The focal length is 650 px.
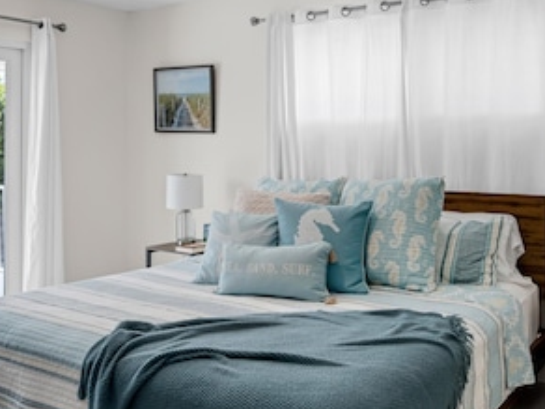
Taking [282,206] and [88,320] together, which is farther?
[282,206]

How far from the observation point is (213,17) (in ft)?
16.3

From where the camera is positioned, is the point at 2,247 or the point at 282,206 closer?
the point at 282,206

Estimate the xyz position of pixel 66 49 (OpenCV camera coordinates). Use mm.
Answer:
(-1606, -1225, 5133)

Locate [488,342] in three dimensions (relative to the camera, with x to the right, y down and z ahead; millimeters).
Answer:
(868, 551, 2589)

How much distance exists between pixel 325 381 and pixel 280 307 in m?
0.96

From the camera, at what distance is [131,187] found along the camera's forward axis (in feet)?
18.6

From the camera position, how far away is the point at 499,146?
3.59 metres

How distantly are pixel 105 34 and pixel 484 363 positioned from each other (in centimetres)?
417

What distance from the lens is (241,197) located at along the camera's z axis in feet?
13.0

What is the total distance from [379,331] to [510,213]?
155 centimetres

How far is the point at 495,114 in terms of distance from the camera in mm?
3573

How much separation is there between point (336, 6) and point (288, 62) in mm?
527

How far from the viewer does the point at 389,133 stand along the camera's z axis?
403cm

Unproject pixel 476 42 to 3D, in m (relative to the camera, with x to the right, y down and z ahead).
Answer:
(1.19, -0.95, 3.61)

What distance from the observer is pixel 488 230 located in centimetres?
332

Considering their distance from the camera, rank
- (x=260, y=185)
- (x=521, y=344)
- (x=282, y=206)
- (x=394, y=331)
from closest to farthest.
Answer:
(x=394, y=331), (x=521, y=344), (x=282, y=206), (x=260, y=185)

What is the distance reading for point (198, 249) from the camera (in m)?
4.59

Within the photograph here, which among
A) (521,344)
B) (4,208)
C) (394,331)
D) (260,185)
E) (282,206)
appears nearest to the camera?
(394,331)

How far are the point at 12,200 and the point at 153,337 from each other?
122 inches

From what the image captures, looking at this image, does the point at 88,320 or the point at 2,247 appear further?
the point at 2,247

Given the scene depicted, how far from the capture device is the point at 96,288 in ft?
10.6

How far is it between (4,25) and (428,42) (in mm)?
3046
